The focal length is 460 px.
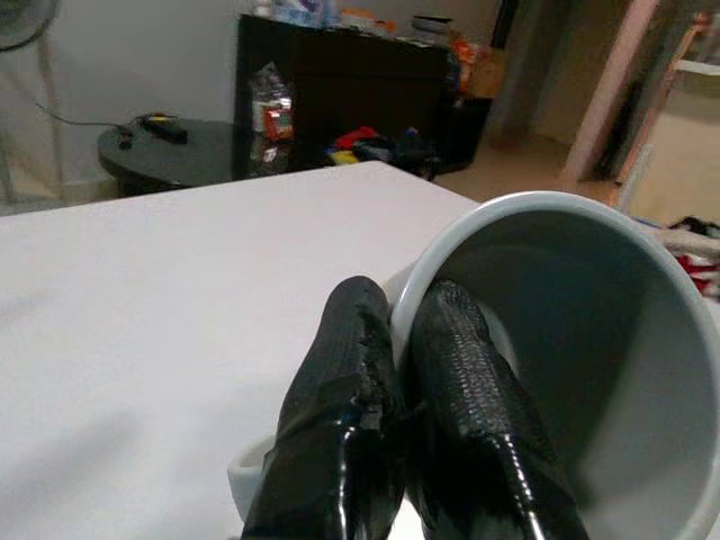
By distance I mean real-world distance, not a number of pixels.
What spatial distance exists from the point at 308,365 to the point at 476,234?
4.6 cm

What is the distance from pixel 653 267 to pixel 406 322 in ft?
0.18

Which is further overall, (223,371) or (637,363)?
(223,371)

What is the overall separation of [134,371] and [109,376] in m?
0.01

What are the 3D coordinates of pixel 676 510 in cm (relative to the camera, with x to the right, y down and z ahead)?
(6.2, 4.7, 8.9)

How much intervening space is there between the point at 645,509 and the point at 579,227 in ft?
0.20

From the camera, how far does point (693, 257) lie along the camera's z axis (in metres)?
1.33

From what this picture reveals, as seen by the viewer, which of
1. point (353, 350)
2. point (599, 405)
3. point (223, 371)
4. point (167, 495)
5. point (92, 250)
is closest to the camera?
point (353, 350)

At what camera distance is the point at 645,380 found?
0.10 meters

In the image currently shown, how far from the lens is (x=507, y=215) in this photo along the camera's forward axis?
3.43 inches

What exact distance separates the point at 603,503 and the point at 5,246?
1.407 ft

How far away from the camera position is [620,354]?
0.11 metres

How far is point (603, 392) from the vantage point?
4.45 inches

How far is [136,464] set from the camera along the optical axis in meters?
0.22

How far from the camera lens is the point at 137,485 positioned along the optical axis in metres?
0.21

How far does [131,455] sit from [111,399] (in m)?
0.04

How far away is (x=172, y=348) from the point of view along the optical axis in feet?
0.96

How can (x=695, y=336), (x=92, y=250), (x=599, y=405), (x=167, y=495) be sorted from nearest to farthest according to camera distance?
1. (x=695, y=336)
2. (x=599, y=405)
3. (x=167, y=495)
4. (x=92, y=250)

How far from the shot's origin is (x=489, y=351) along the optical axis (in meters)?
0.07

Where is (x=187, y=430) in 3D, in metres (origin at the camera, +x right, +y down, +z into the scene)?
(-0.093, 0.086, 0.243)

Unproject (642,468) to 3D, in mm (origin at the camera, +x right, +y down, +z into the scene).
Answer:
(61, 43, 99)

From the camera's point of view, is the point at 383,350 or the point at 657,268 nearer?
the point at 383,350

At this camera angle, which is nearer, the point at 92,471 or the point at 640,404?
the point at 640,404
